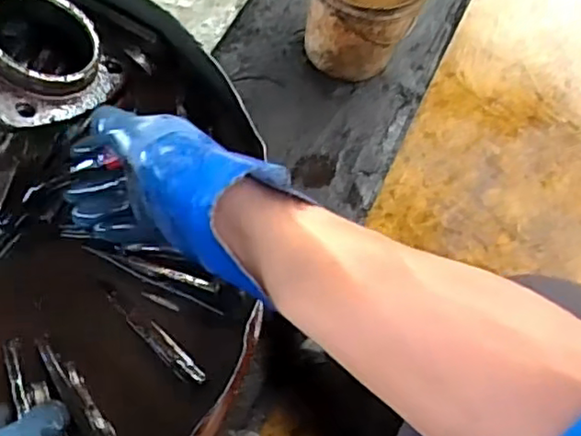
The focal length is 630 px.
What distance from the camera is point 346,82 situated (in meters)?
1.041

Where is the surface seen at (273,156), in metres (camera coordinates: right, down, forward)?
(-0.028, -0.094, 0.987)

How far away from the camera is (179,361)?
51.2cm

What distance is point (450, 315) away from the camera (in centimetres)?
32.2

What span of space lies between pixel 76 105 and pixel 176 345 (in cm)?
22.0

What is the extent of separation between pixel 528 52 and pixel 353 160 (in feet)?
1.250

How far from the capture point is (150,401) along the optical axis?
1.647ft

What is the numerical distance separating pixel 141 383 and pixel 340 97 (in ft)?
2.143

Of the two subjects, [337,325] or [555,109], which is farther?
[555,109]

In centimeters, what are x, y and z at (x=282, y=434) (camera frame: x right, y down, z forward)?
(-1.2, 29.9, 86.1)

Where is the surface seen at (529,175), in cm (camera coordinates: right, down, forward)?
(38.2, -6.7, 107.3)

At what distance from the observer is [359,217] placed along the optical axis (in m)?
0.979

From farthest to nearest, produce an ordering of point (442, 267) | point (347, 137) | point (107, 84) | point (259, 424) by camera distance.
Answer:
1. point (347, 137)
2. point (259, 424)
3. point (107, 84)
4. point (442, 267)

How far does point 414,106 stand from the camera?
41.96 inches

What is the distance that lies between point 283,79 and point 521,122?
402mm

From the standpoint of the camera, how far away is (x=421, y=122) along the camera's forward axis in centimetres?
106.3

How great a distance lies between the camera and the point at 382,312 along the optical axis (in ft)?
1.124

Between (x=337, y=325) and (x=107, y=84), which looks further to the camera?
(x=107, y=84)

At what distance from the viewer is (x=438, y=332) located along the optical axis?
0.326 metres

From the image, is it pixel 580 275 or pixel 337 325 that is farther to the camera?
pixel 580 275

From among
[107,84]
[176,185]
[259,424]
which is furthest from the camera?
[259,424]

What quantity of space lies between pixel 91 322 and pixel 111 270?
0.048 metres

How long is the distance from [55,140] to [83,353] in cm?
19.2
